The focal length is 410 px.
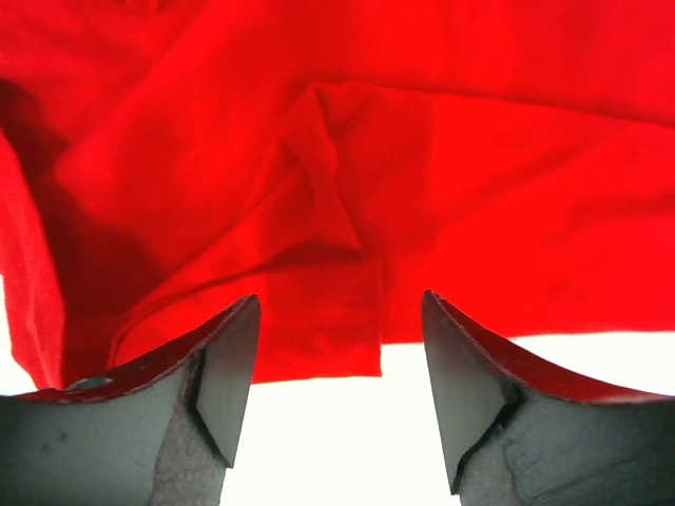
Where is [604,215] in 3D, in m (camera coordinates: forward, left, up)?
(0.153, -0.098, 0.015)

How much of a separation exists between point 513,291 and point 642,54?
3.65 inches

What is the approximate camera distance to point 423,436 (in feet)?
0.677

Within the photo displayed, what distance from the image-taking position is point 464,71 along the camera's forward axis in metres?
0.142

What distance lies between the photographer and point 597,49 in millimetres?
135

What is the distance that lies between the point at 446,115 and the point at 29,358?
0.665ft

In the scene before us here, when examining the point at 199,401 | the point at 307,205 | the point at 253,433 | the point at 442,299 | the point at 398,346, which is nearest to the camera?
the point at 199,401

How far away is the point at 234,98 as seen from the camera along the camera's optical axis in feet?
0.488

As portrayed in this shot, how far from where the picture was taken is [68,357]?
0.170m

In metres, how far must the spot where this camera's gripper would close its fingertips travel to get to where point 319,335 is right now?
0.039

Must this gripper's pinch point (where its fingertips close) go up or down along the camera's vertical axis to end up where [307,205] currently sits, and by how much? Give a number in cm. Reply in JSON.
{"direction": "up", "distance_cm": 3.8}

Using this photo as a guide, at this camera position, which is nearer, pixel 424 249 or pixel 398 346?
pixel 424 249

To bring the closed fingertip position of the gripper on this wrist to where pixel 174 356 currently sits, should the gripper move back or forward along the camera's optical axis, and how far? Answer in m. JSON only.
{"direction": "back", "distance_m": 0.061}

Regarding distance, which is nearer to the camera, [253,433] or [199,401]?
[199,401]

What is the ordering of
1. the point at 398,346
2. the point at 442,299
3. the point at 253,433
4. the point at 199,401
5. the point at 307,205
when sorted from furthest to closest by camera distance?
the point at 253,433
the point at 398,346
the point at 307,205
the point at 442,299
the point at 199,401

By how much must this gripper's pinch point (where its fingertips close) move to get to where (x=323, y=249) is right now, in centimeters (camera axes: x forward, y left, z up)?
(2.0, 0.7, 2.1)

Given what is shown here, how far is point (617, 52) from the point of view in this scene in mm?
135

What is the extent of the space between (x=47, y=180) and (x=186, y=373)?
0.137 metres

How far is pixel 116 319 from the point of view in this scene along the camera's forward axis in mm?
181

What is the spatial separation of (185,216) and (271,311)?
0.176 feet

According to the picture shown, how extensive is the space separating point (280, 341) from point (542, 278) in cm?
11.3

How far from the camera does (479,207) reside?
0.157m

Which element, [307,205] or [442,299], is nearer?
[442,299]

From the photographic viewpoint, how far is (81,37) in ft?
0.497

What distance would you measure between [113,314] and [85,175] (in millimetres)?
61

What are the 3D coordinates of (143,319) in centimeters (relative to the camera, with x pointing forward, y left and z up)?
(17.9, 8.7, -2.9)

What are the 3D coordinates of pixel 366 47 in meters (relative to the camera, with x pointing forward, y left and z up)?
(0.141, -0.008, 0.071)
